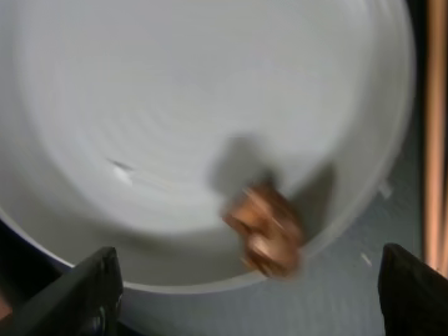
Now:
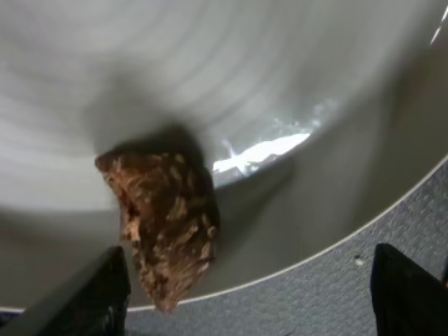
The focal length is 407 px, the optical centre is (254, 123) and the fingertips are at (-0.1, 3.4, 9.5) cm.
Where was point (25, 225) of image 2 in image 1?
[173, 244]
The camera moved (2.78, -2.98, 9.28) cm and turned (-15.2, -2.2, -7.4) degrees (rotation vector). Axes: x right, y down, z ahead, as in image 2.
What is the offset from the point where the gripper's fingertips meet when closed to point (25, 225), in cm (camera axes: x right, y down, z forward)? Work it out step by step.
Same point in image 1: (173, 244)
Lens distortion: small
Corrected for the turn = (173, 244) rotated by (15.2, 2.2, 7.4) degrees = (185, 123)
Parallax in x = 185 - 25 = 160 px
Pixels from centre = 185 - 254 = -69 px
Depth = (focal length * move right - pixels from centre * move ahead) / parallax = (407 * 2.78 - (-69) * 9.28) / 160 = (1131.46 - (-640.32)) / 160 = 1771.78 / 160 = 11.1 cm
Right of the camera = (x - centre x) * depth / focal length = (25 - 254) * 11.1 / 407 = -6.2 cm
Down from the camera = (y - centre y) * depth / focal length = (225 - 123) * 11.1 / 407 = 2.8 cm
From the fingertips = (right, down, depth) - fingertips = (-6.2, 2.8, 11.1) - (-0.1, 3.4, 9.5) = (-6.1, -0.6, 1.6) cm
Between the fingers? no
